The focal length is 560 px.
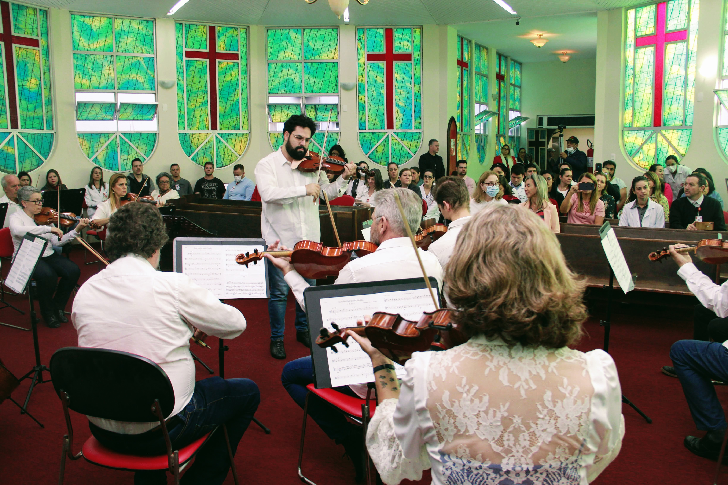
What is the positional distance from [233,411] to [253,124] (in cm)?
854

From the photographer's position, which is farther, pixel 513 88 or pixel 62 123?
pixel 513 88

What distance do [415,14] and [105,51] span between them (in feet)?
16.7

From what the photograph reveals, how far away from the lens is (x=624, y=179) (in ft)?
29.7

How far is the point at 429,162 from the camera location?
976 cm

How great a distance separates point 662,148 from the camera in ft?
28.6

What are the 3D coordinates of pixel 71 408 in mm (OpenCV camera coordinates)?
(-942, 535, 1786)

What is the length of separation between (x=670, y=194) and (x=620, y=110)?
2.19 metres

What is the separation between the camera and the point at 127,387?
1.73 m

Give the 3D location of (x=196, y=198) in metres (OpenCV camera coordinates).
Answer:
(-2.09, -0.55, 6.93)

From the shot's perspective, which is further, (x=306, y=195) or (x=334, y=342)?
(x=306, y=195)

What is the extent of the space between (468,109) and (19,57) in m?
8.09

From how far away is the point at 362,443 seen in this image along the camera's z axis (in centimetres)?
234

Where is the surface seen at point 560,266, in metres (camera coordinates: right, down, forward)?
(0.41, 0.05, 1.16)

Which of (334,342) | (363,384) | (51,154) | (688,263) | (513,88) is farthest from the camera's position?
(513,88)

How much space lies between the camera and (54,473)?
8.20 feet

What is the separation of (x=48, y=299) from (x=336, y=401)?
3.54 metres

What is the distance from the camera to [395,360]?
157cm

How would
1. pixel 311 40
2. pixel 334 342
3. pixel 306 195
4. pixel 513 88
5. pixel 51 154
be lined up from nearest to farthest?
pixel 334 342, pixel 306 195, pixel 51 154, pixel 311 40, pixel 513 88

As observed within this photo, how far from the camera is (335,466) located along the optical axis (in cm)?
254

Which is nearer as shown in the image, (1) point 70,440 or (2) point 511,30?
(1) point 70,440

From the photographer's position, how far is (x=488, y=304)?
3.73ft

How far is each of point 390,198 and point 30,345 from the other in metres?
3.30
